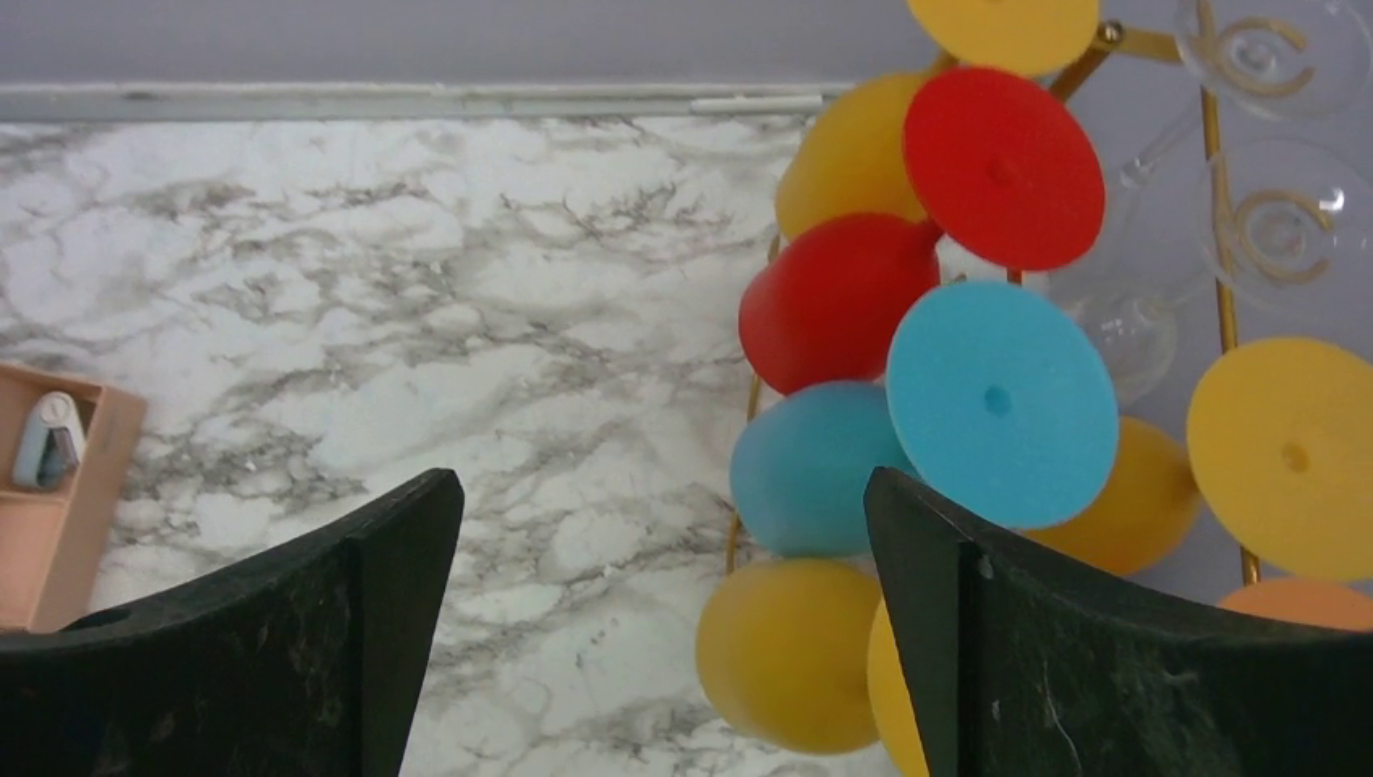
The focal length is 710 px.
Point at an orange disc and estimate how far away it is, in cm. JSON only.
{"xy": [1279, 413], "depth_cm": 21.7}
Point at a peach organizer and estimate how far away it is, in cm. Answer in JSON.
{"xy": [63, 470], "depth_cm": 50.1}
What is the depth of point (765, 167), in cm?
61.9
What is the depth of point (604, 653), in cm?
50.2
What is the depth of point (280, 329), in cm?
55.4
